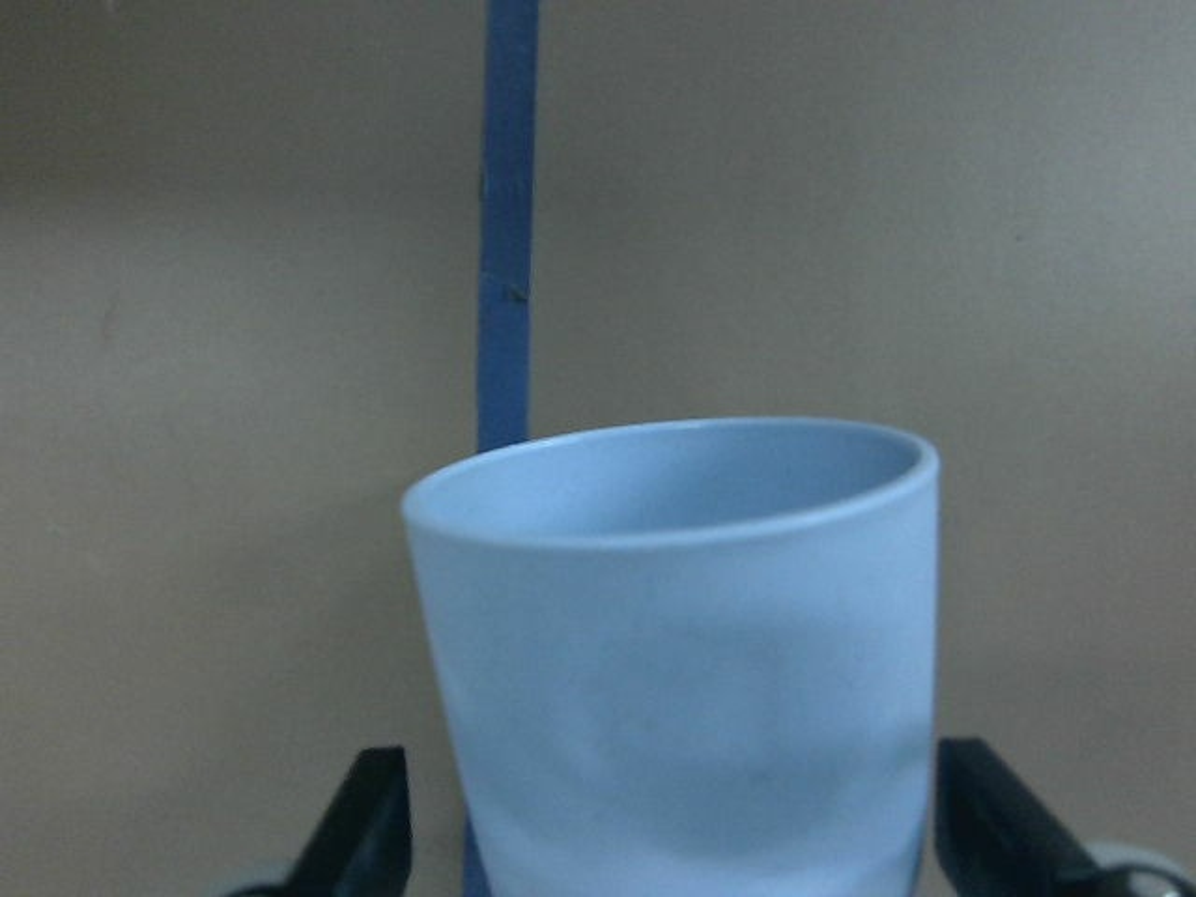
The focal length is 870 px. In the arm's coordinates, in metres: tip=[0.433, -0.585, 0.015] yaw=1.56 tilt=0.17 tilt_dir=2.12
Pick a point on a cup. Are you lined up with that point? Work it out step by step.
Cup: at (679, 612)
Where the gripper would land: (666, 763)
Gap right in the picture ≈ -0.001 m
Gap up in the picture ≈ 0.033 m
Picture right, in the arm's axes = (cos(yaw), sin(yaw)) = (cos(1.56), sin(1.56)) = (0.011, 1.000)
Picture up, in the arm's axes = (-sin(yaw), cos(yaw)) = (-1.000, 0.011)
Move = gap right × picture right + gap up × picture up = -0.001 × (0.011, 1.000) + 0.033 × (-1.000, 0.011) = (-0.033, -0.001) m
Goal = tip + move = (0.433, -0.585) + (-0.033, -0.001) = (0.400, -0.586) m
Length of the move = √((-0.033)² + (-0.001)²) = 0.033 m
Lined up (within 0.02 m)? 0.033 ≥ 0.02, so no
